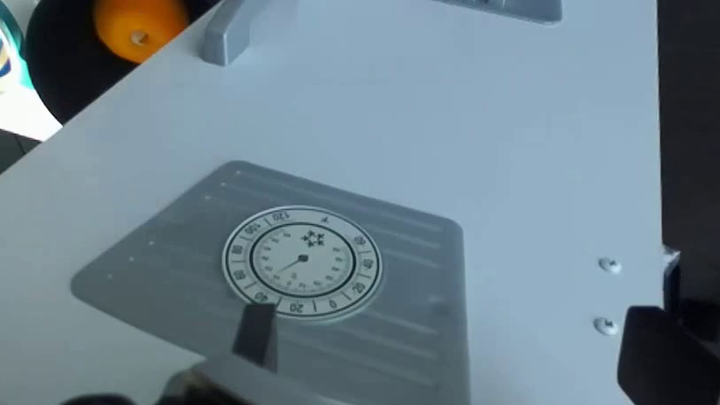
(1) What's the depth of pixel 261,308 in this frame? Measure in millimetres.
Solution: 145 millimetres.
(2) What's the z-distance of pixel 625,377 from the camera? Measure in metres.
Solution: 0.161 metres.
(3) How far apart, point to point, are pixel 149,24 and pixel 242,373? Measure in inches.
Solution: 17.8 inches.
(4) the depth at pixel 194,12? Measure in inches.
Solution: 21.0 inches.
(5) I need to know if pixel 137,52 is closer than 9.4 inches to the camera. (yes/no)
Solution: No.
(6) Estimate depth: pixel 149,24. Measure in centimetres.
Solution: 50.8 centimetres.
